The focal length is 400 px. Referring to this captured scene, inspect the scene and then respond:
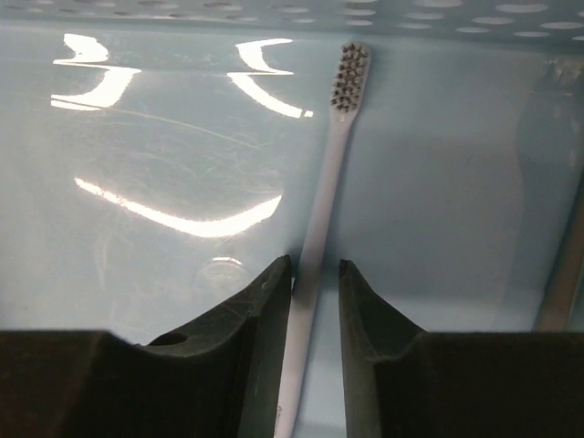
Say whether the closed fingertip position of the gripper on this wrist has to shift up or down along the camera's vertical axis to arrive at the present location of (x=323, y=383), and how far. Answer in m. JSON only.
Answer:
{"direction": "down", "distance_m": 0.053}

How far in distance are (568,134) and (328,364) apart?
125mm

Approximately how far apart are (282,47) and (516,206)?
95 mm

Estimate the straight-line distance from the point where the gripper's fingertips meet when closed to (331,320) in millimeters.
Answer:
26

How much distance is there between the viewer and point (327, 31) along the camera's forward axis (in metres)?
0.119

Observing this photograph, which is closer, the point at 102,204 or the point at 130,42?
the point at 130,42

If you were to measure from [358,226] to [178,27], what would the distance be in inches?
3.45

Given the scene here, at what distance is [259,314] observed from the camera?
0.295ft

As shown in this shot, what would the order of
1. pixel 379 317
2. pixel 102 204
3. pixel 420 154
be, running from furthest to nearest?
pixel 102 204 → pixel 420 154 → pixel 379 317

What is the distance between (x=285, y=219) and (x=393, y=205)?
39 millimetres

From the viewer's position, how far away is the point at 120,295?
0.169m

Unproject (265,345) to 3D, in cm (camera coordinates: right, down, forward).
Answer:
(-0.6, 2.8, 8.8)

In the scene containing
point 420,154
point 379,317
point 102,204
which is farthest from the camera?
point 102,204

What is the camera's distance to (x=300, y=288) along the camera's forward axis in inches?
6.05

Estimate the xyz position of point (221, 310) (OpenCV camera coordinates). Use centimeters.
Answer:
(-1.6, 2.2, 9.5)

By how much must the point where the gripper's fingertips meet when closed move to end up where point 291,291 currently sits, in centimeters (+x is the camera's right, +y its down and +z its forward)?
(-0.8, 1.0, 0.6)

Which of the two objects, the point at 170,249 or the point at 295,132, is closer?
the point at 295,132

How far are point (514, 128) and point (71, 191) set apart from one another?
15.8 centimetres

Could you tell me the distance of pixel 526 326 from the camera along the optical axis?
5.77 inches

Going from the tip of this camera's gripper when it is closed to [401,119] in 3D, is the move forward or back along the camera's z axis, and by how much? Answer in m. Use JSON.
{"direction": "back", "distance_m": 0.023}

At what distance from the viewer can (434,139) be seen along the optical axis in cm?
12.7

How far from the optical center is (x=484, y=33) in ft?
0.331

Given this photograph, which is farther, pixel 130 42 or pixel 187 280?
pixel 187 280

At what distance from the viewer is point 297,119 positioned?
0.431 ft

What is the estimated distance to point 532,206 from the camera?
130mm

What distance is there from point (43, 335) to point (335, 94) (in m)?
0.108

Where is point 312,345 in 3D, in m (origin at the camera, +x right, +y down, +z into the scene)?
(0.009, 0.052, 0.164)
